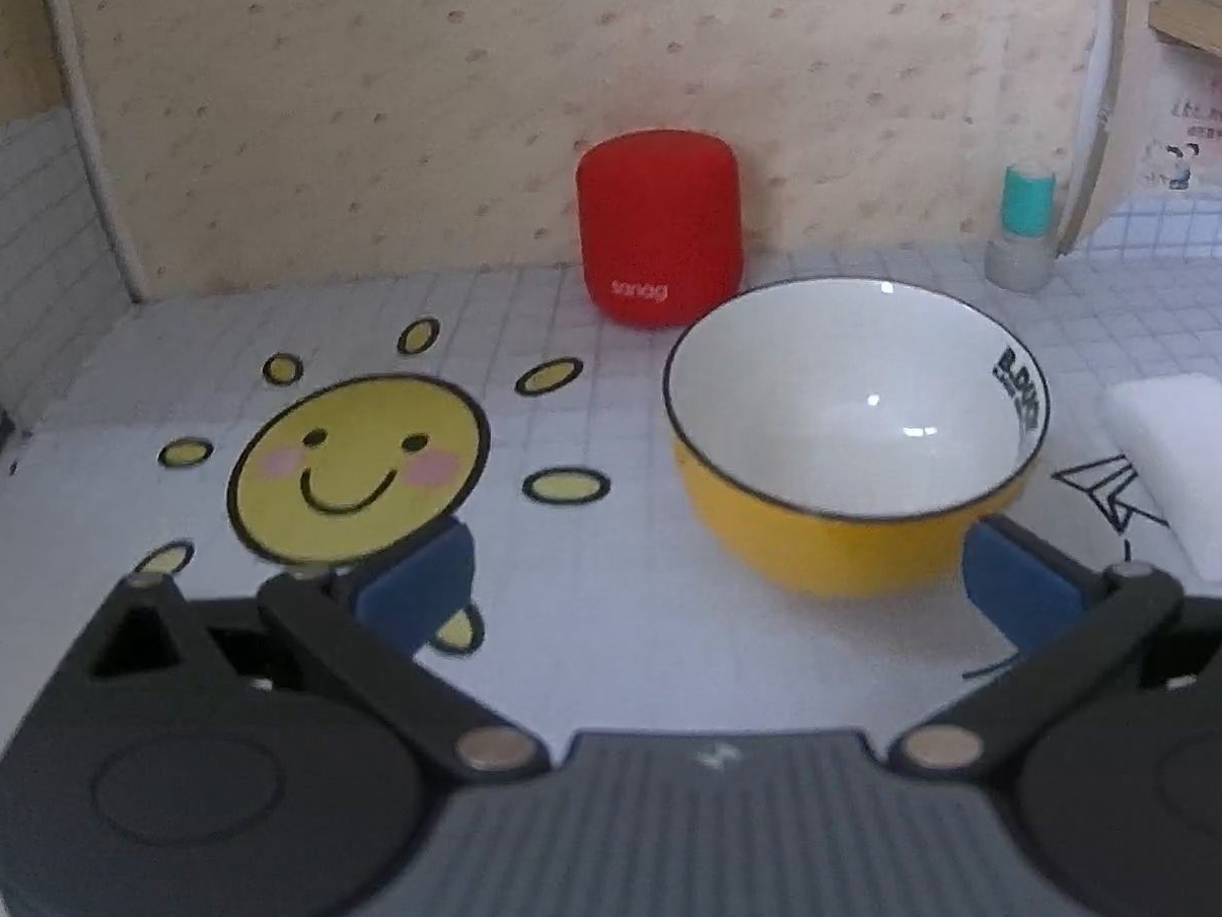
1. Please work out how wide the red cylindrical speaker at (657,225) is. Give it in cm.
7.5
